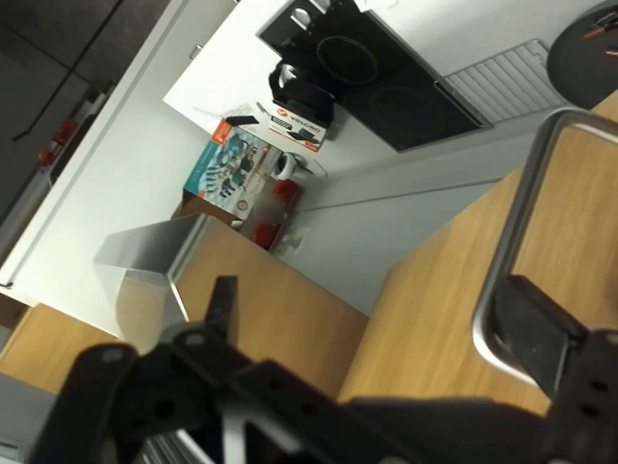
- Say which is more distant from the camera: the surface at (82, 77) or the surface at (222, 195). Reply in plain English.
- The more distant is the surface at (82, 77).
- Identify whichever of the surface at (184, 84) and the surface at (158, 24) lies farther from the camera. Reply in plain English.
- The farther one is the surface at (158, 24).
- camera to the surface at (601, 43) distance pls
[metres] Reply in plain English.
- The camera is 0.80 metres from the surface at (601, 43).
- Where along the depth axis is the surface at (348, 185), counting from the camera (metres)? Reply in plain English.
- 1.65 metres from the camera.
